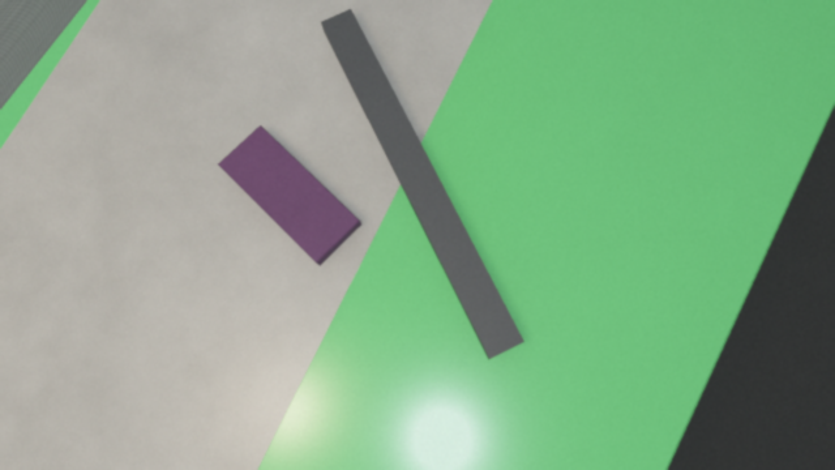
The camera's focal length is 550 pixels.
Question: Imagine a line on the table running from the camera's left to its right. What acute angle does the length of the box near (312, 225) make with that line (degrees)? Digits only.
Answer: 44

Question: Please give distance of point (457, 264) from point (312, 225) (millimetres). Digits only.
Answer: 103

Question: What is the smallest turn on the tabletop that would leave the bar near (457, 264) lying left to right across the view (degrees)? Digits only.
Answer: 64

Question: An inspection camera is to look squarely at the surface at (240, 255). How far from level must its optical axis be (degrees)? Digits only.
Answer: 90

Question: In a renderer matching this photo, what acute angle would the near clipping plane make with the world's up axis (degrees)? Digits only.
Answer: 77

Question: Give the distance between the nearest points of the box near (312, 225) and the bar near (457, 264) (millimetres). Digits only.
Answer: 37

